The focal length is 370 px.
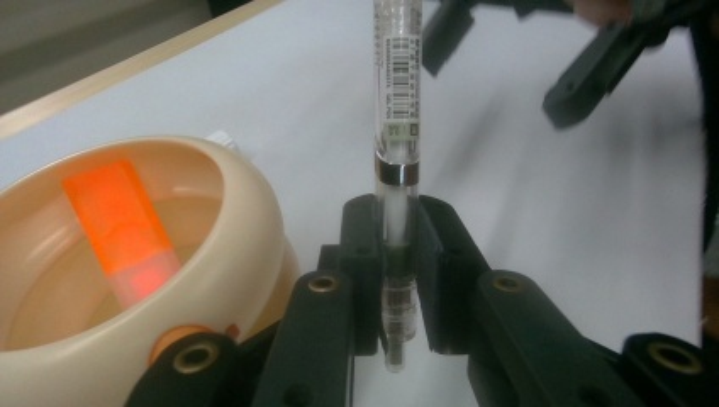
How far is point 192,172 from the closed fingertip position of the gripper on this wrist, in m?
0.079

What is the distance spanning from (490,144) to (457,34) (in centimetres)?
9.3

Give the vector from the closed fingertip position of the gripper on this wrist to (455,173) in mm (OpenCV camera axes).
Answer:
(57, -28, 144)

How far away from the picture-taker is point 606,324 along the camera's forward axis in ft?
0.581

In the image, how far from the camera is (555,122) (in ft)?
0.505

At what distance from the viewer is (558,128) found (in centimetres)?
15.6

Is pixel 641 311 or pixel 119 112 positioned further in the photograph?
pixel 119 112

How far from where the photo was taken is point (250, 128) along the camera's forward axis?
31.1 cm

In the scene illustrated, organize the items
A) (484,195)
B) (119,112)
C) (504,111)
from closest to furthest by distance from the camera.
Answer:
(484,195), (504,111), (119,112)

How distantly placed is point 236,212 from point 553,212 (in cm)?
19.7

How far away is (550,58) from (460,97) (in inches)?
4.73

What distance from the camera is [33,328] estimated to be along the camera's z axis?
0.122 m

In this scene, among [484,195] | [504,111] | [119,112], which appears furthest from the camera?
[119,112]

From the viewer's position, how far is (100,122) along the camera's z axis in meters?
0.329

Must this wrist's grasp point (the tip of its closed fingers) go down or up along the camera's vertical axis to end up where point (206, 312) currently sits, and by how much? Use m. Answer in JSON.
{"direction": "down", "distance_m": 0.019}

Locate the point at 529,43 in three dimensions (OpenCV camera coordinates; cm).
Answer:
(18.2, -17.2, 39.1)

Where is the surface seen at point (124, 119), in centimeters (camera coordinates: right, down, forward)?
(-21.3, -7.6, 33.0)

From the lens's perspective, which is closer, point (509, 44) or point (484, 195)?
point (484, 195)

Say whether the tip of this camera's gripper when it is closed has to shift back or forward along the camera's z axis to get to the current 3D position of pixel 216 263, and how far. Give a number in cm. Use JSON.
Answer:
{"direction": "back", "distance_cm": 1.9}

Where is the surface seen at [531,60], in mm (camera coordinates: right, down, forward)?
(171, -143, 365)

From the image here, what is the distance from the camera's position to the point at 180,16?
1562 mm

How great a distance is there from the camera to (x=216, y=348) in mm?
61

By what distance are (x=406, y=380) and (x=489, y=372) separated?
10.8cm

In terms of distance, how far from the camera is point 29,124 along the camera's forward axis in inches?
14.73

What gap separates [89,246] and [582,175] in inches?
10.98

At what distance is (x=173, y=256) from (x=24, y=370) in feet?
0.188

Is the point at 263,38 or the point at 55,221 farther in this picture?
the point at 263,38
